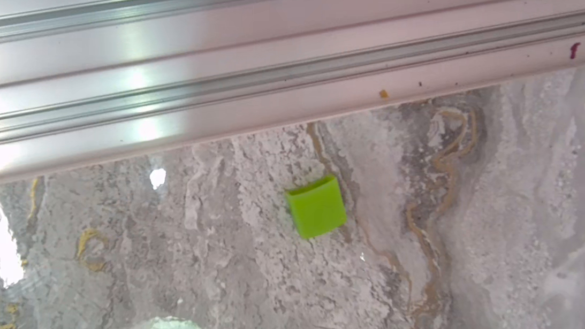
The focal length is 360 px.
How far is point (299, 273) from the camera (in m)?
0.14
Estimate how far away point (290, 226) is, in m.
0.14
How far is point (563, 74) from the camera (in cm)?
14.1
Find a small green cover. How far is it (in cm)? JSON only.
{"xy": [315, 202], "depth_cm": 12.9}
